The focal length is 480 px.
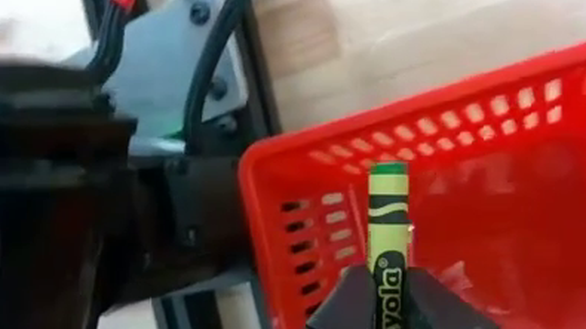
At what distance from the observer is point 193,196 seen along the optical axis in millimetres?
152

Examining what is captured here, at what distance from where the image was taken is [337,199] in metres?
0.192

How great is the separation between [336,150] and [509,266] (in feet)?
0.256

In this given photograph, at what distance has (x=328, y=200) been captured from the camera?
190 mm

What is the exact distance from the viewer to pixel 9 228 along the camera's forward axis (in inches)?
3.23

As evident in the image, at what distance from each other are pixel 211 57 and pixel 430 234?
10.1cm

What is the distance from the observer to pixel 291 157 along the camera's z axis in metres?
0.153

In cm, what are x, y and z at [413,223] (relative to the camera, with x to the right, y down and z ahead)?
(4.7, 2.3, 18.2)

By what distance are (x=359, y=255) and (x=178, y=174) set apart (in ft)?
0.266

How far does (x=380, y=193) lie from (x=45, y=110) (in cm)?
7.0

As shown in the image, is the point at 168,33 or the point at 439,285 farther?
the point at 168,33

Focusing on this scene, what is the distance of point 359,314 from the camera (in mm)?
77

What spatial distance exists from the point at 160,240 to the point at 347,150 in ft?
0.205

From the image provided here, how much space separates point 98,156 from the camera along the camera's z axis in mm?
128

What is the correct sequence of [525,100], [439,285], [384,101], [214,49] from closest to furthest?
[439,285]
[525,100]
[214,49]
[384,101]

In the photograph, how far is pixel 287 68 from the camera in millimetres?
210

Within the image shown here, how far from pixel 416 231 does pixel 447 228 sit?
0.48 inches

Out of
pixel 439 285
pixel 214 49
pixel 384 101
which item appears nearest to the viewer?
pixel 439 285

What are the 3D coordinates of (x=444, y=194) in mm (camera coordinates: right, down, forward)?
(57, 11, 177)

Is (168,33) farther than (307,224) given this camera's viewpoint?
Yes

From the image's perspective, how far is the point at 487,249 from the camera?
16.9cm

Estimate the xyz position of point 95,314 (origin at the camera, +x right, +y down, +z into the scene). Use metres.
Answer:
(-0.057, 0.044, 0.142)

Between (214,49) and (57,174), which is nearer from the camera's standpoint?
(57,174)
